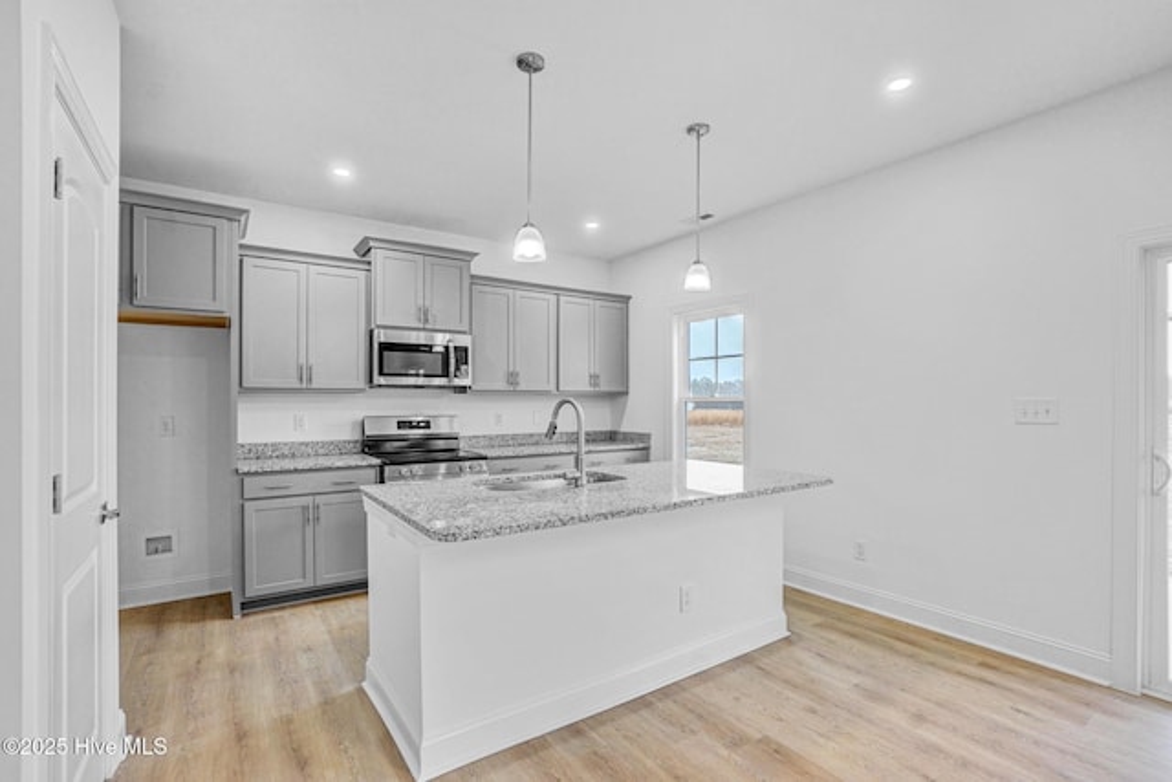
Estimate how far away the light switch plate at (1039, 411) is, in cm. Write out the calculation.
Edge pixels: (1013, 411), (1059, 411)
Real size: about 22.4 cm
Size in the image = 1059 - 1013 = 46 px
Focal length: about 580 px
Distance = focal length * real size / size in the image = 580 * 22.4 / 46 = 282.4 cm
